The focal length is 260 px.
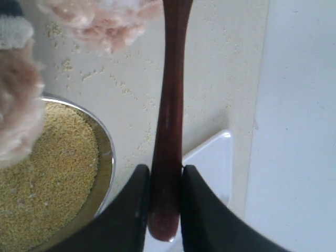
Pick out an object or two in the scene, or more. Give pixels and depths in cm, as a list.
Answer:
- fuzzy tan plush teddy bear [105, 20]: 15.0 cm
- dark reddish-brown wooden spoon [171, 94]: 11.1 cm
- white rectangular tray [210, 157]: 45.5 cm

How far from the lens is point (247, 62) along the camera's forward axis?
0.46m

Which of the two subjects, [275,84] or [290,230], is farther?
[290,230]

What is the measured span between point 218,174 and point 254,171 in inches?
5.36

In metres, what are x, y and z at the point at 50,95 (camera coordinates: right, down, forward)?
(-0.104, -0.017, 0.233)

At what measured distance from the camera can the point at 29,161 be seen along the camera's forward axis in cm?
20.7

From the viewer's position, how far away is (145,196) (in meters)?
0.09

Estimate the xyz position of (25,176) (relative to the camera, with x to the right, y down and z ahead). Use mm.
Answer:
(-111, 48, 205)

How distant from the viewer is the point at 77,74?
245 mm

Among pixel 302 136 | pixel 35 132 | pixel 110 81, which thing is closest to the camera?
pixel 35 132

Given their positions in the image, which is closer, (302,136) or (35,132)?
(35,132)

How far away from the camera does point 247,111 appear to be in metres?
0.51

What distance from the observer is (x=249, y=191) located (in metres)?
0.61

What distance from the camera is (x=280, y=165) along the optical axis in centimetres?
52.6

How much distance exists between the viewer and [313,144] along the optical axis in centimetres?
46.0

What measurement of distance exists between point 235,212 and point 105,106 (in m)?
0.46

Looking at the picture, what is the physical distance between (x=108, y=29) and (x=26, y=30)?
5.8 centimetres

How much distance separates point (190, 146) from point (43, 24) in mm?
268
